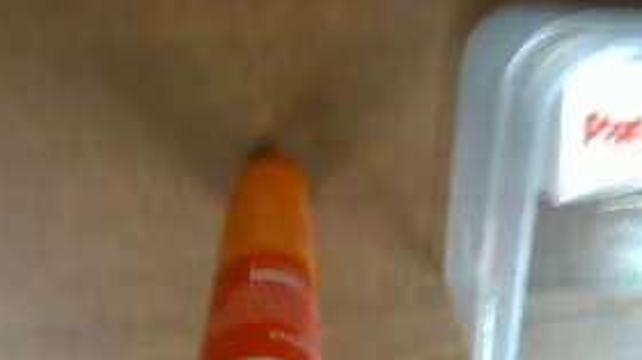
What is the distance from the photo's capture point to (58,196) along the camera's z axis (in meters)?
0.270

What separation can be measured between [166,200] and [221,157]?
0.084ft

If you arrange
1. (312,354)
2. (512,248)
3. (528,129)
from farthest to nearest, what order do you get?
(512,248)
(528,129)
(312,354)

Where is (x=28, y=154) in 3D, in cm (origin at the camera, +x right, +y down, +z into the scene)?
(-9.9, -0.9, 26.5)

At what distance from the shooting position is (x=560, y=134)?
22.7 cm

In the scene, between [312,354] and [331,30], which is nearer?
[312,354]

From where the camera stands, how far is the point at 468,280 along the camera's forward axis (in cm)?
28.7

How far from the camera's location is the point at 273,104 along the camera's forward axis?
0.856ft

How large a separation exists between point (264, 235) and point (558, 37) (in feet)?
0.384

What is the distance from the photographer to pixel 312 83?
0.259 m

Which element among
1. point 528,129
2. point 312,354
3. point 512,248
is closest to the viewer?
point 312,354

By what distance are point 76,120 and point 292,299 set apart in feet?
0.400

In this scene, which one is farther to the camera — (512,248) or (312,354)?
(512,248)

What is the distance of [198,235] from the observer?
0.909ft

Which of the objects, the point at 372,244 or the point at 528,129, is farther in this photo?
the point at 372,244

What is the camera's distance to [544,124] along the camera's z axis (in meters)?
0.231

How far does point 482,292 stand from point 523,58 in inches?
3.50

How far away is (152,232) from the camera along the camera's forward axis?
276 millimetres

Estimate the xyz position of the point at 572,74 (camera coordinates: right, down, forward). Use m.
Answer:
(0.077, -0.032, 0.220)

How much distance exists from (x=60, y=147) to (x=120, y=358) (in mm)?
85

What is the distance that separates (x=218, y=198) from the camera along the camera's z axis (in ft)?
0.894

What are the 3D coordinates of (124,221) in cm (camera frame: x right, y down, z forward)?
(-6.9, 1.4, 27.4)

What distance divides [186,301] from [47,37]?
0.106 meters
